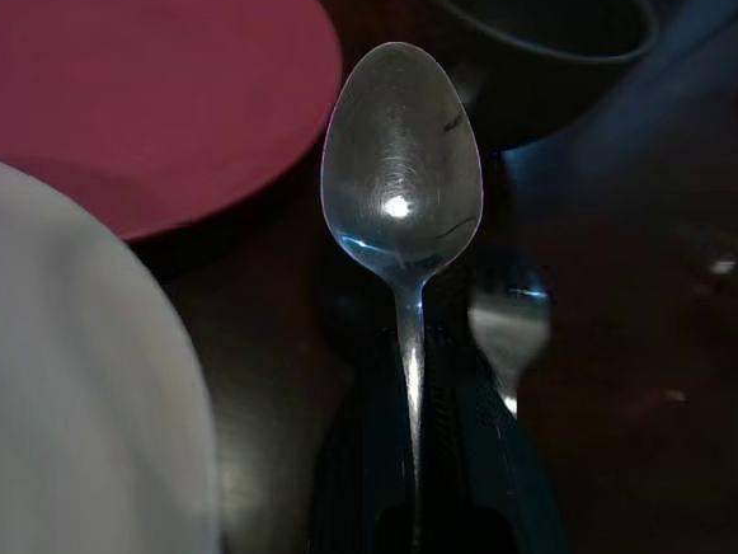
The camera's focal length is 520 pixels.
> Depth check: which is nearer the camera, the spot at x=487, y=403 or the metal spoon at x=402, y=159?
The spot at x=487, y=403
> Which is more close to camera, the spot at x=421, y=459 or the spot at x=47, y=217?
The spot at x=421, y=459
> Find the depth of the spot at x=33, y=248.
113 mm
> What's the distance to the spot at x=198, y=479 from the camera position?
88 mm
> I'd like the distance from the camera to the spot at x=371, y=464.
68 mm
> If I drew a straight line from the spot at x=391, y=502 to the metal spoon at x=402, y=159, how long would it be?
82 mm
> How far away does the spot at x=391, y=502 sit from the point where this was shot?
64 mm
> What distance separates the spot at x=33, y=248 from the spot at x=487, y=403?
100 mm
